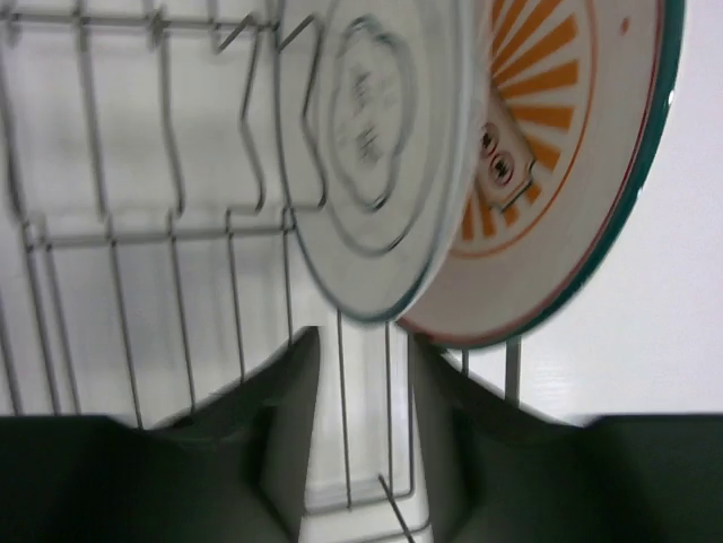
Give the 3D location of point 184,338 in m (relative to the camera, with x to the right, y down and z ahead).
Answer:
(-0.115, 0.038, 0.275)

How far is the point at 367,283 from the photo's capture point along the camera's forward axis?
186 millimetres

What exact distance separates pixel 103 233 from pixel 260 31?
0.487 ft

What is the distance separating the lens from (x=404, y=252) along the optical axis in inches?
6.33

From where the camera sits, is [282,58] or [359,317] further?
[282,58]

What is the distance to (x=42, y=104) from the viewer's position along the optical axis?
236mm

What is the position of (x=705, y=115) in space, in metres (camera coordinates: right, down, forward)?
(0.266, -0.128, 0.348)

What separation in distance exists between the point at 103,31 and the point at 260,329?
18.9cm

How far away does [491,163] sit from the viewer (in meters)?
0.17

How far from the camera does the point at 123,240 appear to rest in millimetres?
258

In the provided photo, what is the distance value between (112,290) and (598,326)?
1.149 feet

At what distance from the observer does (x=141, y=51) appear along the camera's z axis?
0.800 ft

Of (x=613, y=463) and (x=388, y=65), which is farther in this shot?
(x=388, y=65)

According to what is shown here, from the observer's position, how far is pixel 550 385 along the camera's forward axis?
35.3 cm

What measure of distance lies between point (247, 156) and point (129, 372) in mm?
151

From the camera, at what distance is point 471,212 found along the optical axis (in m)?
0.18

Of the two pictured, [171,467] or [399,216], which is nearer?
[171,467]

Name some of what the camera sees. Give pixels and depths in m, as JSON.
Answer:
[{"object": "pale ringed plate", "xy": [367, 147], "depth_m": 0.180}, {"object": "orange-centred plate", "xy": [565, 170], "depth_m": 0.137}]
